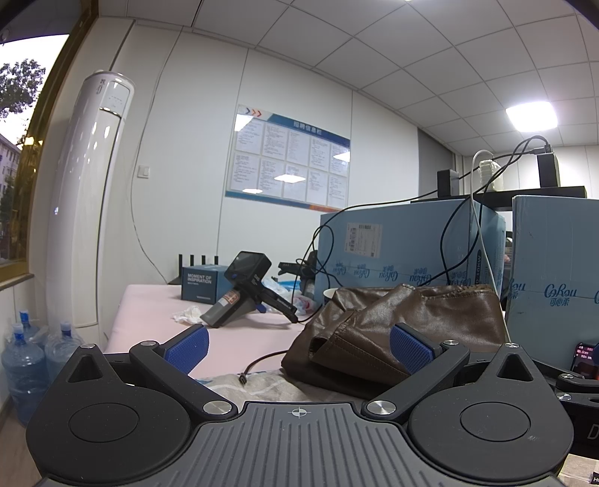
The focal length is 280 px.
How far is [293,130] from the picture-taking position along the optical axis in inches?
88.34

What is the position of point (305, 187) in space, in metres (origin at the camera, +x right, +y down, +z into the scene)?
(0.039, -0.608, 2.350)

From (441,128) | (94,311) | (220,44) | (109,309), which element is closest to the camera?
(94,311)

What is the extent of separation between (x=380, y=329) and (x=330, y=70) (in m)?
2.732

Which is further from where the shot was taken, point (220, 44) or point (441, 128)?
point (441, 128)

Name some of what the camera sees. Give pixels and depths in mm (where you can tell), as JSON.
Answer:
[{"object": "pink table", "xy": [149, 311], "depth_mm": 546}, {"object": "brown leather-like garment", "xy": [406, 318]}, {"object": "small blue box", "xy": [200, 282], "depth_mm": 717}]

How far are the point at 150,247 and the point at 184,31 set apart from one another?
5.984 ft

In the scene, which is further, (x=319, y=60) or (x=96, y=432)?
(x=319, y=60)

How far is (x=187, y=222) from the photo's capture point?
6.111 feet

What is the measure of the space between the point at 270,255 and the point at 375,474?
7.235ft

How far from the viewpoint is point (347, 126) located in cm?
254.1

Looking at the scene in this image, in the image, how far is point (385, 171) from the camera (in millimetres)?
2842

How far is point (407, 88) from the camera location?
233.8 centimetres

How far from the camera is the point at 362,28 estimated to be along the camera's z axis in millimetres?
1582

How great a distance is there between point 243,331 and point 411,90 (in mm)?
2899

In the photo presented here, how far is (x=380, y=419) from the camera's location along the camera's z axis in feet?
0.178

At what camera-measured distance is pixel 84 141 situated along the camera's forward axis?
1.016 m

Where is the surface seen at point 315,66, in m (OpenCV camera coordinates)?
(0.132, -1.813, 2.194)
